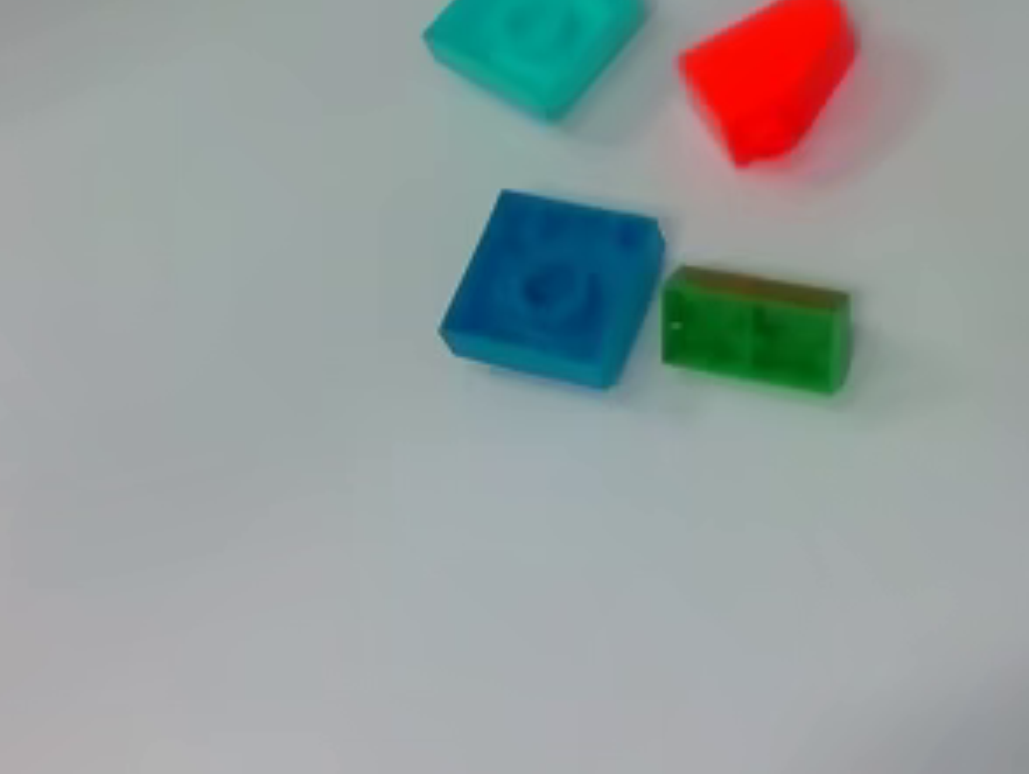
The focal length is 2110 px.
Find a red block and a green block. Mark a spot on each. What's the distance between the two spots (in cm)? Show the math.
Red block: pixel (775, 64), depth ≈ 38.7 cm
Green block: pixel (775, 334), depth ≈ 36.1 cm
Difference in the image plane ≈ 4.7 cm
Depth difference = 38.7 − 36.1 = 2.6 cm
Straight-line distance = √(difference in the image plane² + depth difference²) = √(4.7² + 2.6²) = 5.4 cm
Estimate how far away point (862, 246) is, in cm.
37.8
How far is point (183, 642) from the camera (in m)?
0.370
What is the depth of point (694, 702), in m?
0.339
